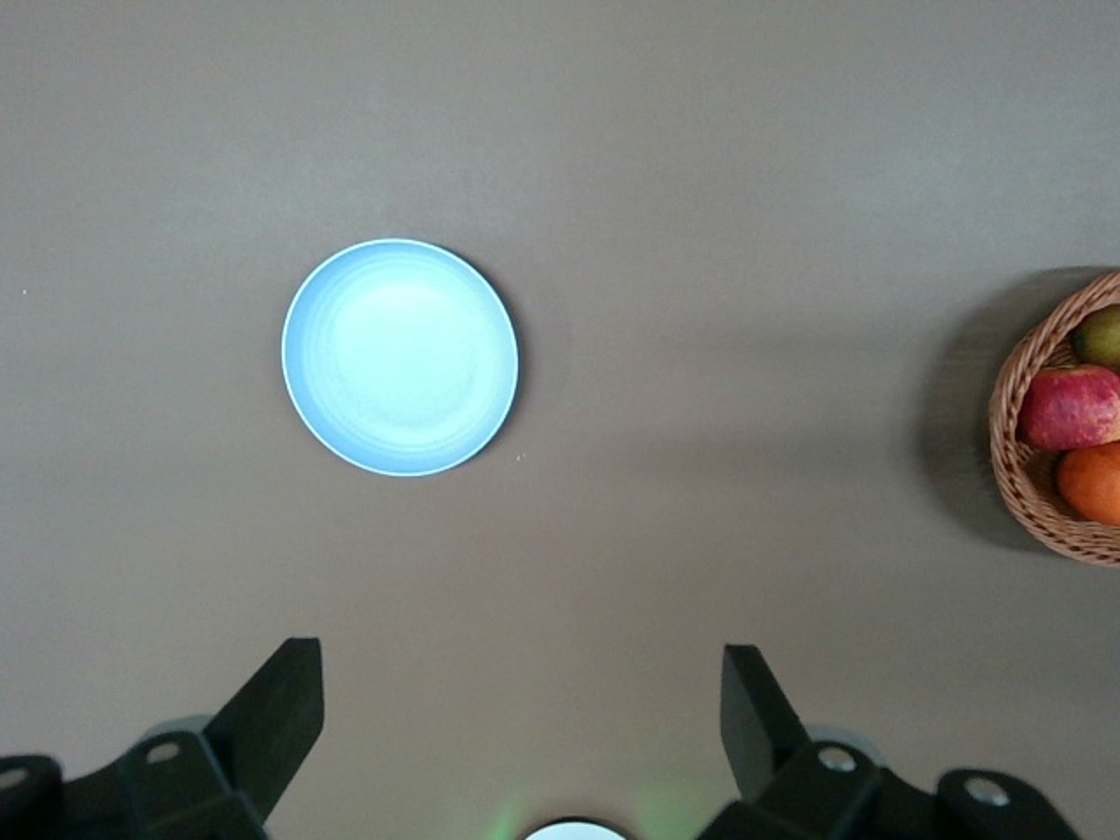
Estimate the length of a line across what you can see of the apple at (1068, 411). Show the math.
True size ≈ 6.2 cm
Opposite edges: (1068, 366), (1068, 448)
Apparent size = 448 − 366 = 82 px
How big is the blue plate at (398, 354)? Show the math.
True size ≈ 19.7 cm
Opposite edges: (399, 240), (399, 475)
Apparent size = 475 − 240 = 235 px
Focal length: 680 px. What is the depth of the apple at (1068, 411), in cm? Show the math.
Distance from the camera = focal length × true size ÷ apparent size = 680 × 6.2 ÷ 82 = 51.4 cm
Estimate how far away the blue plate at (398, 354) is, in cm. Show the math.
Distance from the camera = focal length × true size ÷ apparent size = 680 × 19.7 ÷ 235 = 57.0 cm
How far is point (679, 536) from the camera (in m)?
0.615
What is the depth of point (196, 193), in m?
0.560
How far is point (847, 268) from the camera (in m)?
0.556
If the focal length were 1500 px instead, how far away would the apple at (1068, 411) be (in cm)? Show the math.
Distance from the camera = focal length × true size ÷ apparent size = 1500 × 6.2 ÷ 82 = 113.4 cm
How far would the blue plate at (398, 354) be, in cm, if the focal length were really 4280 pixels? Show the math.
Distance from the camera = focal length × true size ÷ apparent size = 4280 × 19.7 ÷ 235 = 358.8 cm
